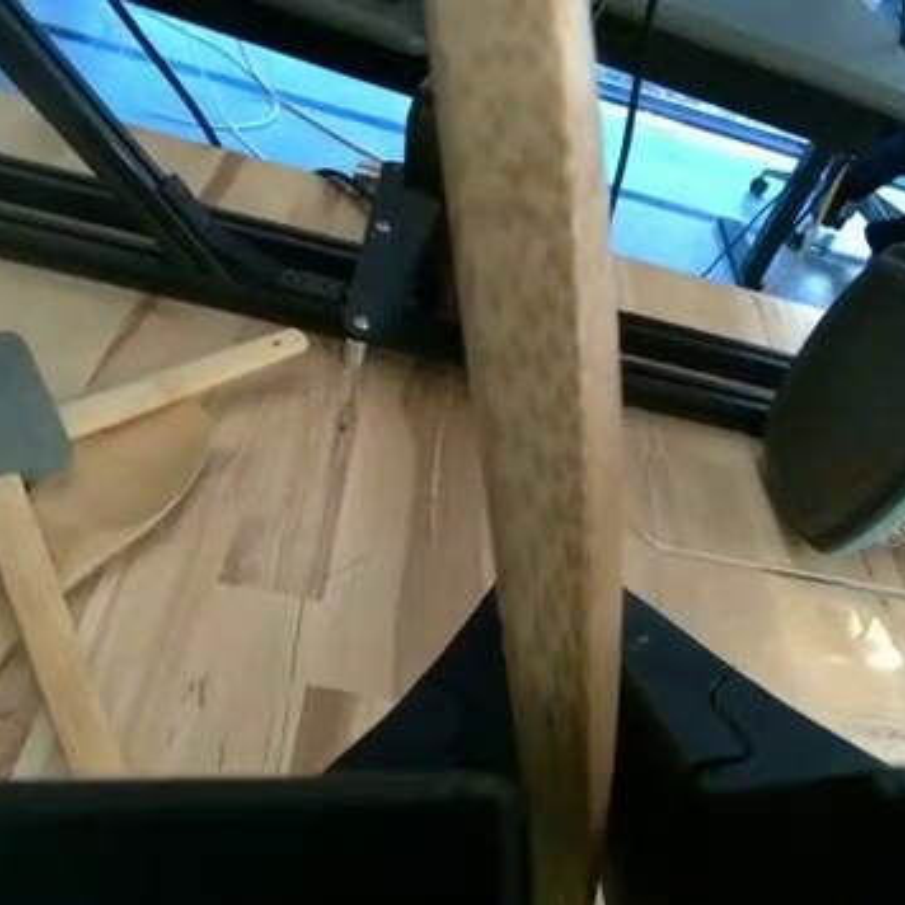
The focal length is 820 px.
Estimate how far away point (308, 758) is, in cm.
29.8
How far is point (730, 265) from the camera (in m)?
2.56
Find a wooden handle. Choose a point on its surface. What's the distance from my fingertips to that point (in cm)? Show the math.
Where the fingertips would meet: pixel (559, 596), depth ≈ 10.9 cm
Wooden handle: pixel (512, 54), depth ≈ 5.9 cm
Forward = object depth − fingertip depth = 5.9 − 10.9 = -5.0 cm
Right of the fingertips ≈ -0.8 cm
Down from the fingertips ≈ -4.8 cm
Straight-line distance = √(forward² + right² + down²) = √((-5.0)² + (-0.8)² + (-4.8)²) = 7.0 cm
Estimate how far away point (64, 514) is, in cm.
33.9
